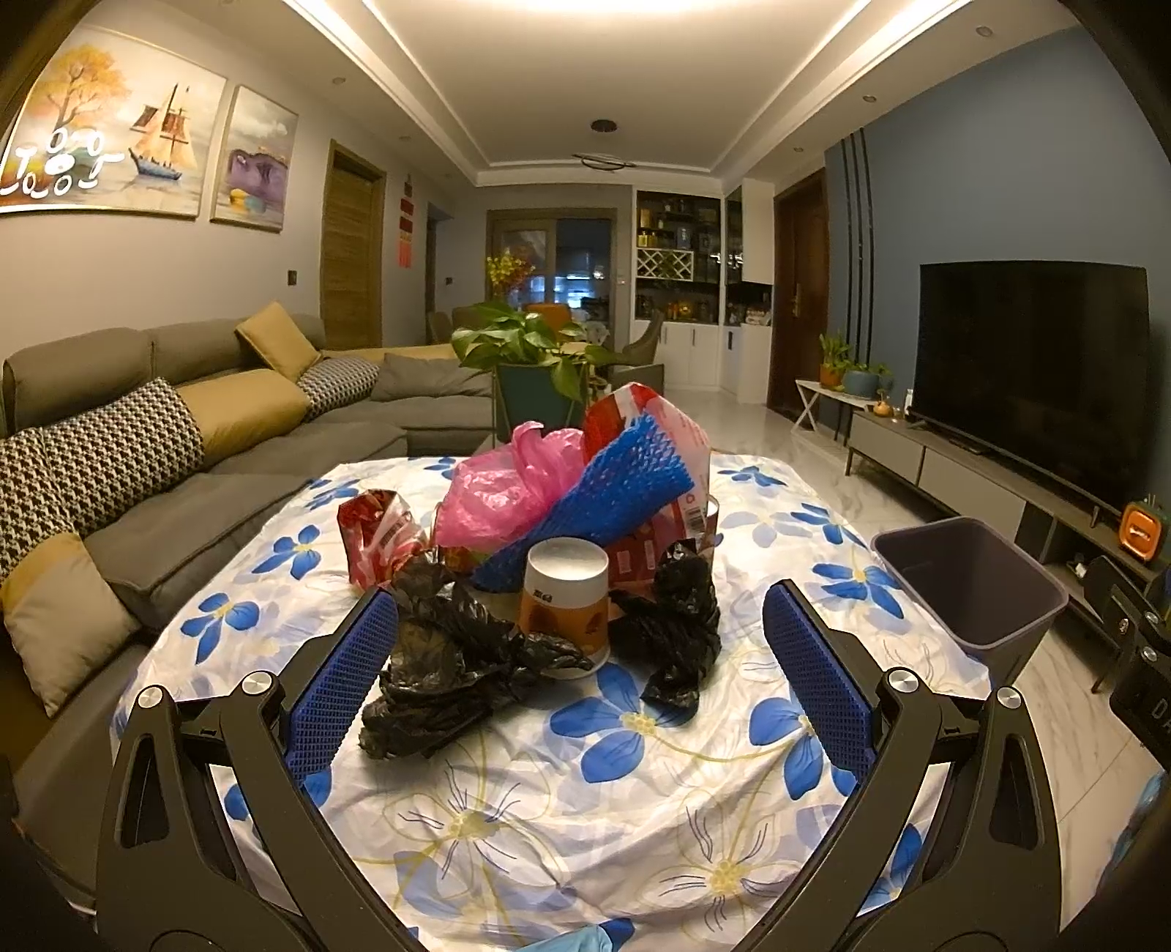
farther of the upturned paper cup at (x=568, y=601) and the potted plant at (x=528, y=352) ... potted plant
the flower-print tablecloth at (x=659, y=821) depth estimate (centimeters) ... 17.4
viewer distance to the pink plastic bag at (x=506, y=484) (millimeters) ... 306
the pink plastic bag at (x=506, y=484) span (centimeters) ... 12.4
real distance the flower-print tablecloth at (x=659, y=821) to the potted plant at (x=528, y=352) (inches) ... 25.8
